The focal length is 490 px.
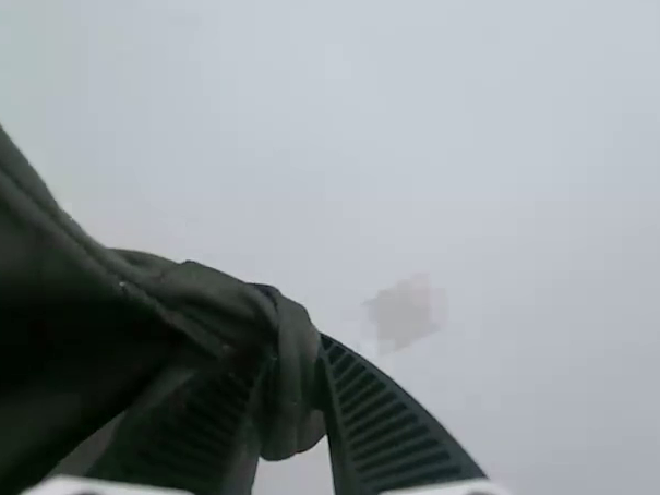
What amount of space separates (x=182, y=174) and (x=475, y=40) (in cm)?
31.1

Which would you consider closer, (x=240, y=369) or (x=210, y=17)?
(x=240, y=369)

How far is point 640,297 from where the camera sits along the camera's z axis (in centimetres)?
46.3

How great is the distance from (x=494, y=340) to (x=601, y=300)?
10.6cm

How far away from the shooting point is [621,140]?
1.495ft

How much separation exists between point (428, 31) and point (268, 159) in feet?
0.635

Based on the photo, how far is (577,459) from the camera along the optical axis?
0.477 metres

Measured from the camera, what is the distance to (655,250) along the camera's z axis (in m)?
0.461

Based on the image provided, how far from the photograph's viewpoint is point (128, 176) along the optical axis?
0.507m

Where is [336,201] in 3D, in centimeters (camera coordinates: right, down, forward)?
(0.6, -4.6, 48.4)

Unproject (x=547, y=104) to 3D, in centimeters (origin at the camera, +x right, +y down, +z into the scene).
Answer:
(20.2, -13.4, 46.0)

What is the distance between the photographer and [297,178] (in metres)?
0.488

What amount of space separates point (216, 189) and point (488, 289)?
28.7 centimetres

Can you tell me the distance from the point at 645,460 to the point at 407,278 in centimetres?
28.8

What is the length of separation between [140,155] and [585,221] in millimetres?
441

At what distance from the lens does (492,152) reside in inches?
18.44

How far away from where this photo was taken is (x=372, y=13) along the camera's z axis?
18.35 inches

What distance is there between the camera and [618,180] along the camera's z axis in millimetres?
459

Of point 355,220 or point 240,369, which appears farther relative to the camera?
point 355,220

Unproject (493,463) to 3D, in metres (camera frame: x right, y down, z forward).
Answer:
(0.162, 0.214, 0.484)
